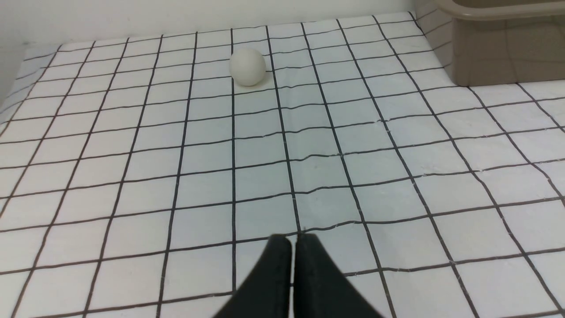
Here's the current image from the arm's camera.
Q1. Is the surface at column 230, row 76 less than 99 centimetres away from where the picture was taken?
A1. yes

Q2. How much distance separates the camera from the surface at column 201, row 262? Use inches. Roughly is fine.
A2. approximately 11 inches

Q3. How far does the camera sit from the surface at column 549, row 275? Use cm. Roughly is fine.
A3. approximately 25 centimetres

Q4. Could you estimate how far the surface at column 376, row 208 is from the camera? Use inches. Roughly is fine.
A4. approximately 12 inches

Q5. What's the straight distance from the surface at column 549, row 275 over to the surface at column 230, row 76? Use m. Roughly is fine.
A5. approximately 0.35 metres

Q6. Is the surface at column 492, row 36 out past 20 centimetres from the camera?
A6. yes

